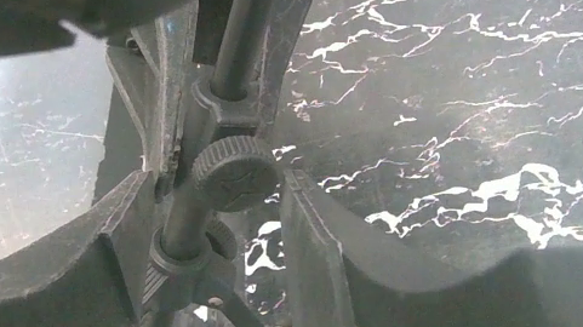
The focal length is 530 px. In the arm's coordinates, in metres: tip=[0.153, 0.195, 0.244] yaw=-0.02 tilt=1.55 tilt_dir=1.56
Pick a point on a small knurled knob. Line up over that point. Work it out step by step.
Small knurled knob: at (235, 175)
Where the gripper would land: (217, 180)
Gap right in the picture ~ 0.009 m
Gap up in the picture ~ -0.006 m
Picture right, in the arm's axes = (cos(yaw), sin(yaw)) = (cos(-0.02), sin(-0.02)) = (1.000, -0.020)
Picture up, in the arm's axes = (-sin(yaw), cos(yaw)) = (0.020, 1.000)
Move = gap right * picture right + gap up * picture up = 0.009 * (1.000, -0.020) + (-0.006) * (0.020, 1.000) = (0.009, -0.006) m
New position = tip + move = (0.153, 0.195) + (0.009, -0.006) = (0.162, 0.189) m
Length of the move = sqrt(0.009**2 + (-0.006)**2) = 0.011 m
Lined up before the move (within 0.02 m)? 0.011 < 0.02, so yes
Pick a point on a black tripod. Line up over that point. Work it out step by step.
Black tripod: at (199, 104)
Where the gripper would land: (217, 180)
Gap right in the picture ~ 0.003 m
Gap up in the picture ~ 0.013 m
Picture right, in the arm's axes = (cos(yaw), sin(yaw)) = (cos(-0.02), sin(-0.02)) = (1.000, -0.020)
Picture up, in the arm's axes = (-sin(yaw), cos(yaw)) = (0.020, 1.000)
Move = gap right * picture right + gap up * picture up = 0.003 * (1.000, -0.020) + 0.013 * (0.020, 1.000) = (0.003, 0.013) m
New position = tip + move = (0.153, 0.195) + (0.003, 0.013) = (0.156, 0.208) m
Length of the move = sqrt(0.003**2 + 0.013**2) = 0.013 m
Lined up before the move (within 0.02 m)? 0.013 < 0.02, so yes
